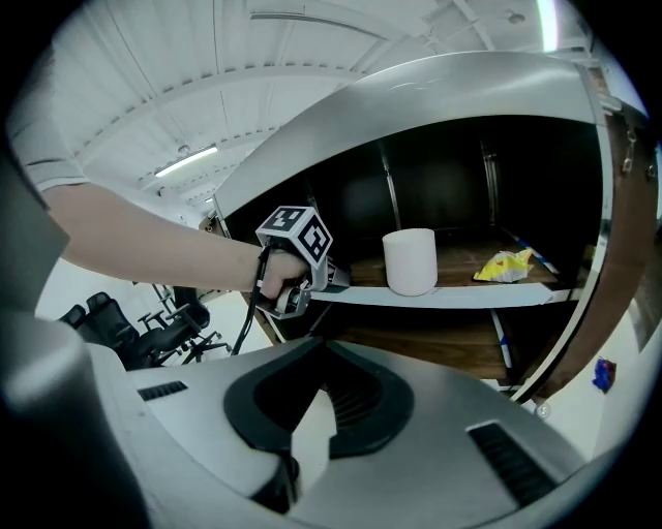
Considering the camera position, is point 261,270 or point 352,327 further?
point 352,327

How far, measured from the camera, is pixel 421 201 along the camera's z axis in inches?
19.55

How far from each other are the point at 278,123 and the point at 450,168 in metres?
3.566

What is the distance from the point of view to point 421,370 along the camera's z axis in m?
0.062

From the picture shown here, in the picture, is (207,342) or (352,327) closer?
(352,327)

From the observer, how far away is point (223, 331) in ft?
5.253

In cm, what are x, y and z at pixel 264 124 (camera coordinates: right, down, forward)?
(-123.4, -271.7, 235.2)

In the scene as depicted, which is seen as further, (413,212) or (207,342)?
(207,342)

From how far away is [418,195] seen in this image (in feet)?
1.618

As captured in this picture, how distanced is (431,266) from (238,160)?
486.3cm

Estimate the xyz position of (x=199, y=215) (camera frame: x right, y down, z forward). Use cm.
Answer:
(-411.3, -150.6, 408.3)

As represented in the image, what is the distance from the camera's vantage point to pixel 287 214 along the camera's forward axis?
0.209 meters

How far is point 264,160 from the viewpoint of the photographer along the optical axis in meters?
0.221

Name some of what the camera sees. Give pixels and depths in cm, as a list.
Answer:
- shelf (464,297): 19.5 cm

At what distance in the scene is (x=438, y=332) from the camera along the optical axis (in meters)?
0.439

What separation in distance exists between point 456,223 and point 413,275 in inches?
17.43

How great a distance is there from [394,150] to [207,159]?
4.219m

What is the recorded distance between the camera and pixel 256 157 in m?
0.226
